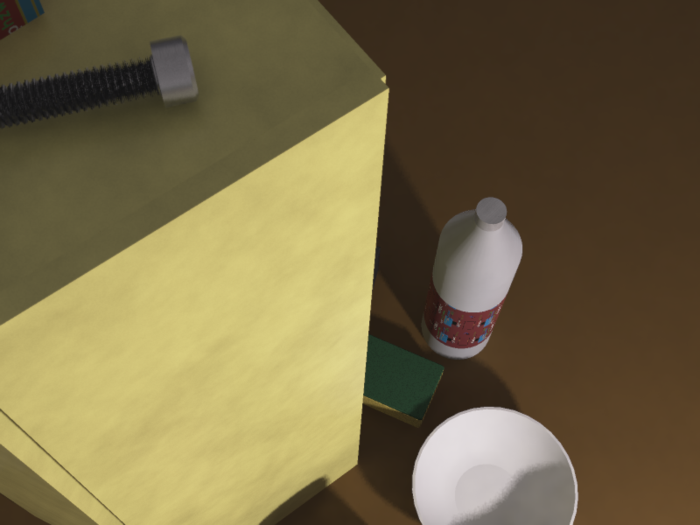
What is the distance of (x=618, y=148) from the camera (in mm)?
1350

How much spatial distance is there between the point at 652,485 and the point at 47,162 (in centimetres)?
91.5

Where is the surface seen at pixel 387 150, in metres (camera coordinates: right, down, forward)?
(0.051, -0.155, 1.344)

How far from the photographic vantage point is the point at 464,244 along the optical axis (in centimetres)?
98.7

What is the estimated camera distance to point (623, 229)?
129.6cm

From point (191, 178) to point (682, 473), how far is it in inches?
35.46

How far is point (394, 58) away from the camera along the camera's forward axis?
141.0 cm

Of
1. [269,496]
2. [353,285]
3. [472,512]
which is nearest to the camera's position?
[353,285]

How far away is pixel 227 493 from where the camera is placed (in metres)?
0.877

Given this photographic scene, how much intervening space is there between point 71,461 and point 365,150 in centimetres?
26.1

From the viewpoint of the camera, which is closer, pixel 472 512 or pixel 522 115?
pixel 472 512

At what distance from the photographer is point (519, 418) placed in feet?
3.702

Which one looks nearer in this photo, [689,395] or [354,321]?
[354,321]

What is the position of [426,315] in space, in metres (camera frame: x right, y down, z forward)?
(0.092, 0.064, 1.173)

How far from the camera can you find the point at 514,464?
115.2 centimetres

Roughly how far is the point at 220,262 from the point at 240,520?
56.2 centimetres

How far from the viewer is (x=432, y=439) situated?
1117 millimetres

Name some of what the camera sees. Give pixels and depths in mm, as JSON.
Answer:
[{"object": "bottle", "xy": [470, 279], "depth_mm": 1003}]
